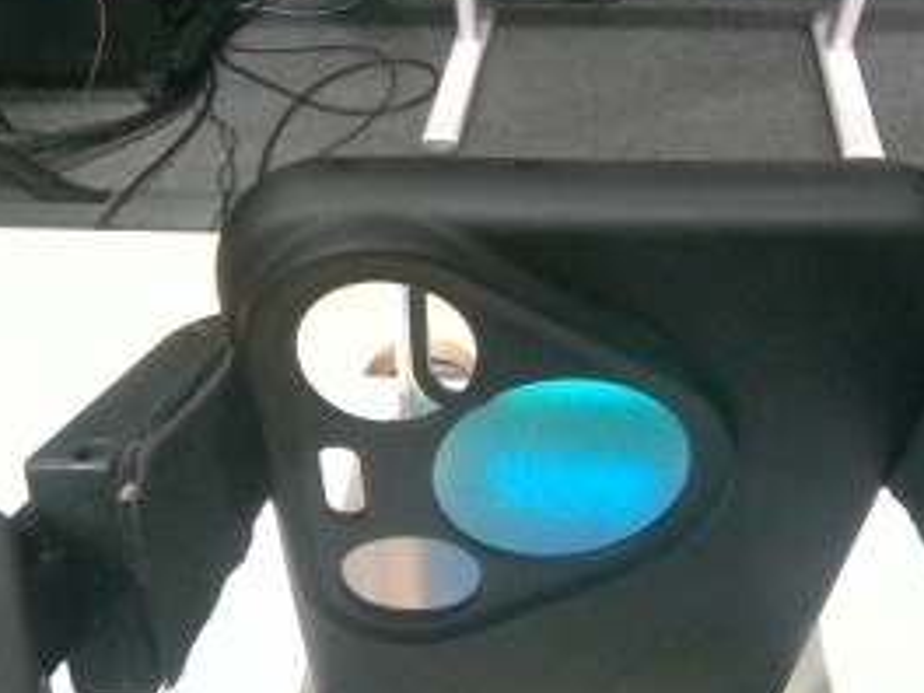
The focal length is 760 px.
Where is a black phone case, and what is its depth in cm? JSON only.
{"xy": [600, 470], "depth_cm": 8.4}
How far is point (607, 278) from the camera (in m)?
0.074
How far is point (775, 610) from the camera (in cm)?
9.7
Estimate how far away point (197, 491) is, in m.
0.075
